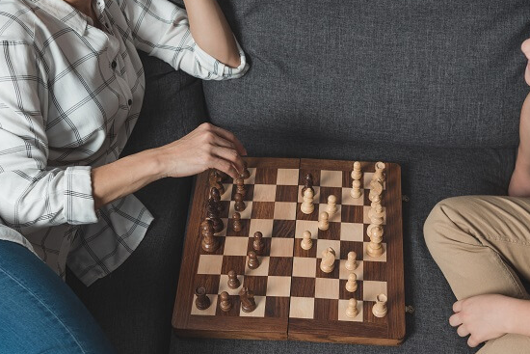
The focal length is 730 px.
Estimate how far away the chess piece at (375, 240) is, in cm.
168.8
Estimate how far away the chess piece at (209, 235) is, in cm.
166.5
